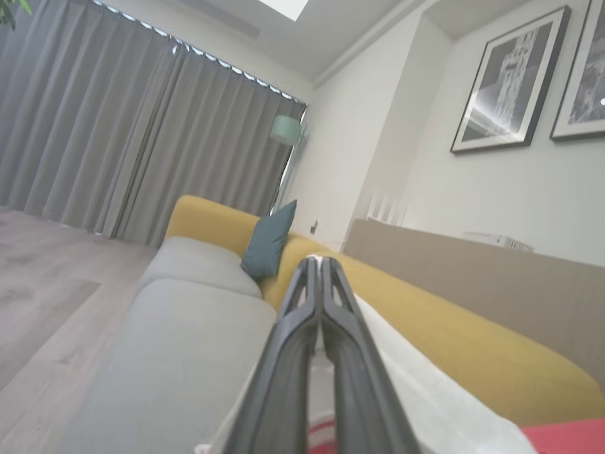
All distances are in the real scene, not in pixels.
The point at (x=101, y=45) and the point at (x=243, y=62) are 4.4 feet apart.
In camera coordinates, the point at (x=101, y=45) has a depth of 9.7 feet.
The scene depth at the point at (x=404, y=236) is 4.4 feet.
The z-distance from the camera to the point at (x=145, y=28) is 10.1 feet.
